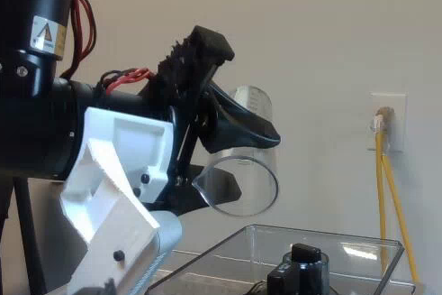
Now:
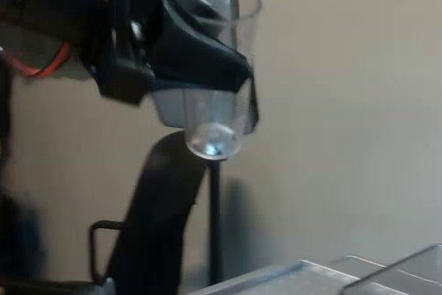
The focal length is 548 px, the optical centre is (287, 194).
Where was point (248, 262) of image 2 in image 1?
hidden
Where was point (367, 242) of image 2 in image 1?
[201, 229]
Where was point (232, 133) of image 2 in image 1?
moved
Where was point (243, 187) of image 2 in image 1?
hidden
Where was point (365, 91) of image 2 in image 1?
hidden
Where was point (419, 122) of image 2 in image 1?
hidden
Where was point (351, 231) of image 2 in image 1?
[183, 220]
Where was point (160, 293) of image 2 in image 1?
out of view
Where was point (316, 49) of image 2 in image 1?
[119, 36]
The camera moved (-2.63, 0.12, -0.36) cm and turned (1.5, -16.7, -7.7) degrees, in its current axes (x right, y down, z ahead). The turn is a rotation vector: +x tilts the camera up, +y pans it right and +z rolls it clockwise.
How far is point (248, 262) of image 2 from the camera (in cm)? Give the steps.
Match in image 1: hidden, so can't triangulate
Estimated depth ≈ 162.4 cm
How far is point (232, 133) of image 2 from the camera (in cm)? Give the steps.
Match in image 1: it moved, so can't triangulate
Estimated depth ≈ 39.0 cm
